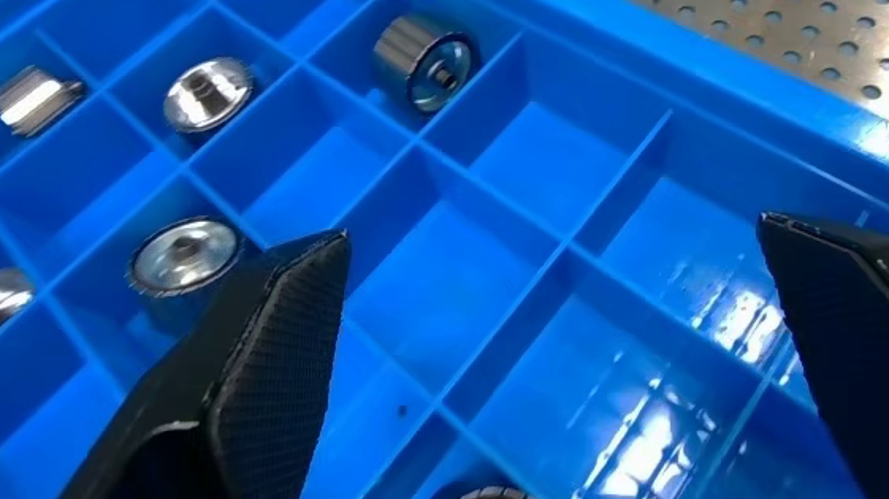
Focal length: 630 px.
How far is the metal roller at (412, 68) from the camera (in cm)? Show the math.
Real span ~ 3.2 cm
Edge pixels: (388, 93), (453, 28)
Span in the image = sqrt((453 - 388)**2 + (93 - 28)**2) = 92 px
Distance from the camera = focal length * real span / span in the image = 630 * 3.2 / 92 = 21.9 cm
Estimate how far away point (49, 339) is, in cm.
18.3
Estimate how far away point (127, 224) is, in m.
0.185
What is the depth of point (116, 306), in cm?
19.4
